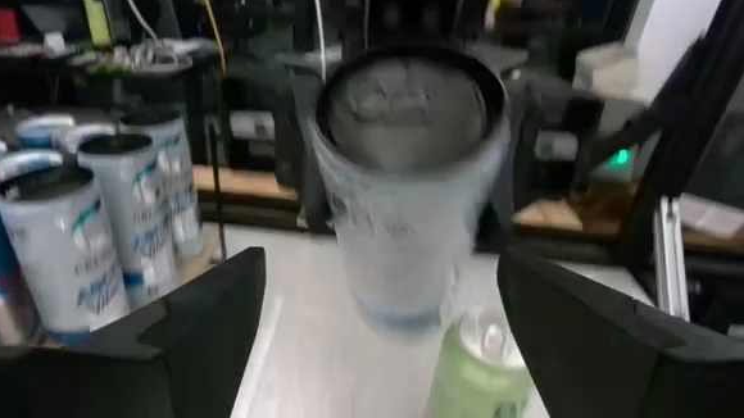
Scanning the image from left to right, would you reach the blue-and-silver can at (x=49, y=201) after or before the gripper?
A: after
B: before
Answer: B: before
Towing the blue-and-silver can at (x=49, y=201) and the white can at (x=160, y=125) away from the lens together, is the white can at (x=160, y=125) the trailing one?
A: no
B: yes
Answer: A: no
